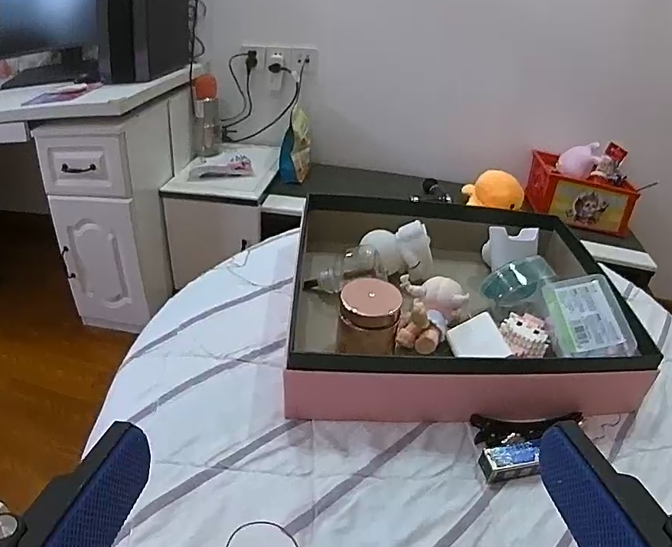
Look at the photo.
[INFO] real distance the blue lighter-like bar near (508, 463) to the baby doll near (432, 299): 14.8 centimetres.
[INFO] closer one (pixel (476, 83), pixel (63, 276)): Pixel (476, 83).
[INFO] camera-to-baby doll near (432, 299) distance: 37.3 centimetres.
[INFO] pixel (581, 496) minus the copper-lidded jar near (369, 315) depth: -23.8 centimetres.
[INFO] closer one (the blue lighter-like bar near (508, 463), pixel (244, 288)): The blue lighter-like bar near (508, 463).
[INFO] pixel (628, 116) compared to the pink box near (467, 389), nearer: The pink box near (467, 389).
